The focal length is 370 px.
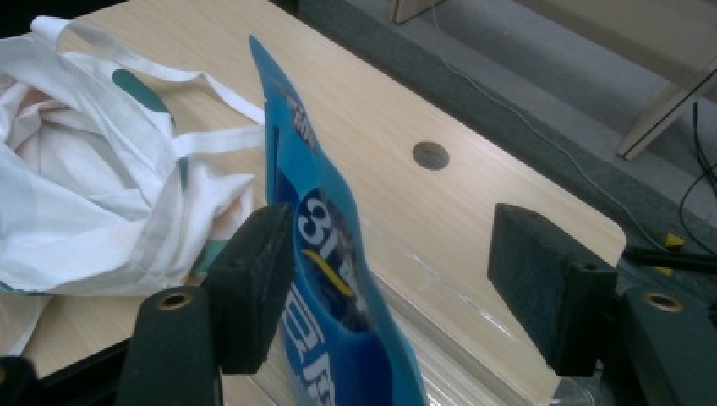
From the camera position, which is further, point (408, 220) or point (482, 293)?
point (408, 220)

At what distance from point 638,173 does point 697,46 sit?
47.0 cm

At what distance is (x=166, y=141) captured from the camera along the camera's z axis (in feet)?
1.181

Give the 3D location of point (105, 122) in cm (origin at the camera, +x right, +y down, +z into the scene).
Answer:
(-25.9, -8.2, 37.5)

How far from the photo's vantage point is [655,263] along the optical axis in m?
1.143

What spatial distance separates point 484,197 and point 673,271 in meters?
1.185

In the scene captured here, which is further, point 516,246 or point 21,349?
point 21,349

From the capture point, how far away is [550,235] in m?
0.082

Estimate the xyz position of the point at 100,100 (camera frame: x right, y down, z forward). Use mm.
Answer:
(-262, -104, 371)

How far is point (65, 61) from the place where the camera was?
0.385 metres

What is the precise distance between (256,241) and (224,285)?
1.4cm

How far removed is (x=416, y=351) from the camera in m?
0.346

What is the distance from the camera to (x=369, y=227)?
41.3cm

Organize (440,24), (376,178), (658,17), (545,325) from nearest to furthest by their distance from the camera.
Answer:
1. (545,325)
2. (376,178)
3. (658,17)
4. (440,24)

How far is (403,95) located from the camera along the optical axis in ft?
1.784

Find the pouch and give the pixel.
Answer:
(339,279)

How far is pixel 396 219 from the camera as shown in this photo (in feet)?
1.390

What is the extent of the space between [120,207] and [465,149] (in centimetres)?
41.0
